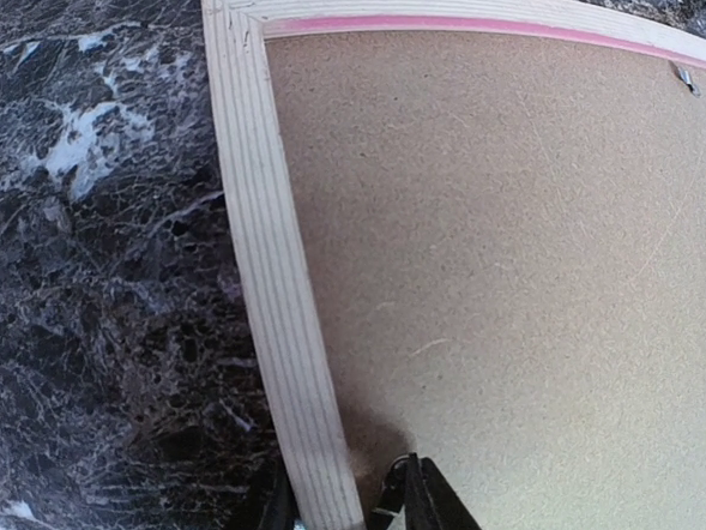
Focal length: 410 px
What depth would a depth sensor at the camera report for point (x=279, y=285)?
Answer: roughly 8.7 cm
Report the depth value at point (x=107, y=13).
Answer: roughly 9.4 cm
Say the depth of point (x=95, y=26).
Answer: roughly 9.3 cm
Let me know the depth of point (x=412, y=415).
Answer: roughly 10.0 cm
